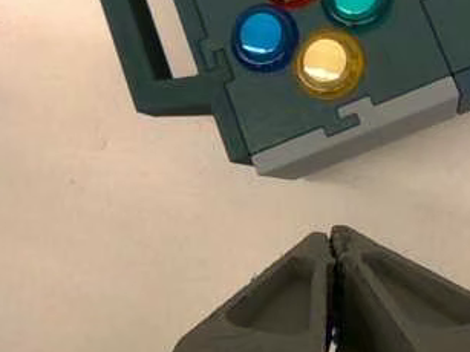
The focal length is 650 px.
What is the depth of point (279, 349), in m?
0.082
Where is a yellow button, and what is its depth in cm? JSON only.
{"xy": [331, 57], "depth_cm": 29.3}
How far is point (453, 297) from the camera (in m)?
0.097
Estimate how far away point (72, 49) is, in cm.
43.0
